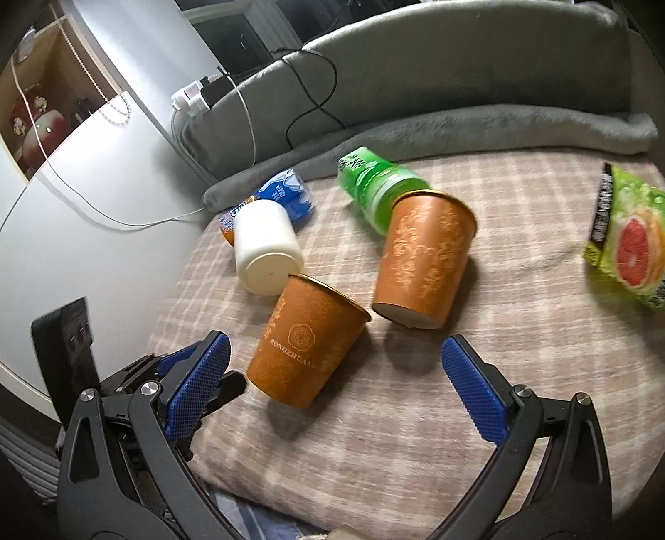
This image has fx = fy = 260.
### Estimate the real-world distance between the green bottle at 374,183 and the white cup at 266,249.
0.113 meters

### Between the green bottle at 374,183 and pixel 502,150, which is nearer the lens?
the green bottle at 374,183

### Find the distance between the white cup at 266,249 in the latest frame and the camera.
0.227 meters

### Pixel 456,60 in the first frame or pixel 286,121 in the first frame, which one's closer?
pixel 456,60 in the first frame

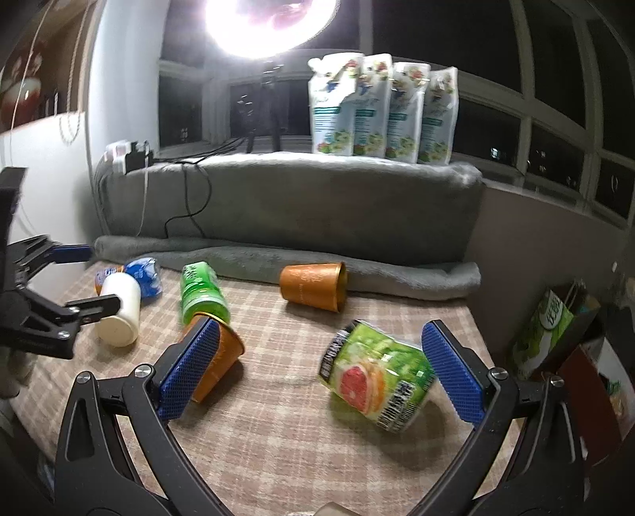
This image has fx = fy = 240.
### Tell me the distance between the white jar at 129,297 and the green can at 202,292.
0.125 meters

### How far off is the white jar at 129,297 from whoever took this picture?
0.262 meters

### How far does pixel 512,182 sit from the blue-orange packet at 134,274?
1.512 meters

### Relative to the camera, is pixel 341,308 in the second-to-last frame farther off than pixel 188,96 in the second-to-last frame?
no

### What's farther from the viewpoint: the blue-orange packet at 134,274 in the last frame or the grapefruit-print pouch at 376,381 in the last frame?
the blue-orange packet

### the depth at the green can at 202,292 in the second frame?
0.271 meters

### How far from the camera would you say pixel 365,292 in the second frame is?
0.380 meters

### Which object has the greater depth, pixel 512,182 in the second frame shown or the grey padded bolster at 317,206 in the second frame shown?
pixel 512,182 in the second frame shown

